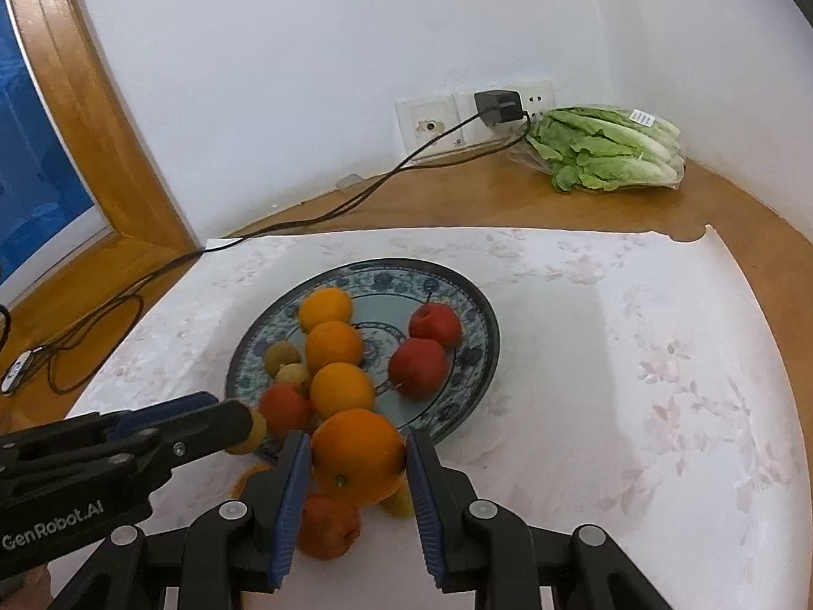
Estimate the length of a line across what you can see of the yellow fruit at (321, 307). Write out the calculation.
Physical size ≈ 3.7 cm
Opposite edges: (298, 314), (351, 300)
Size in the image = sqrt((351 - 298)^2 + (314 - 300)^2) = 55 px
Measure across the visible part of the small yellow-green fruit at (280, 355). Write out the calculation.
Physical size ≈ 2.4 cm
Opposite edges: (264, 366), (295, 347)
Size in the image = sqrt((295 - 264)^2 + (366 - 347)^2) = 36 px
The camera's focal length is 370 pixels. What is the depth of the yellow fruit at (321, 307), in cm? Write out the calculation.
Distance = focal length * physical size / size in the image = 370 * 3.7 / 55 = 24.9 cm
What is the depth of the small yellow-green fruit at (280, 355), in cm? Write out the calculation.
Distance = focal length * physical size / size in the image = 370 * 2.4 / 36 = 24.7 cm
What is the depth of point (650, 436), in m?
0.142
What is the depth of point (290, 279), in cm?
34.4
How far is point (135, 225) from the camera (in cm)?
43.1
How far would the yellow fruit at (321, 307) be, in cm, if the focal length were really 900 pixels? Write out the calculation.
Distance = focal length * physical size / size in the image = 900 * 3.7 / 55 = 60.5 cm
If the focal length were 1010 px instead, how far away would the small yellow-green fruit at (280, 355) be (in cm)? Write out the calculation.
Distance = focal length * physical size / size in the image = 1010 * 2.4 / 36 = 67.3 cm
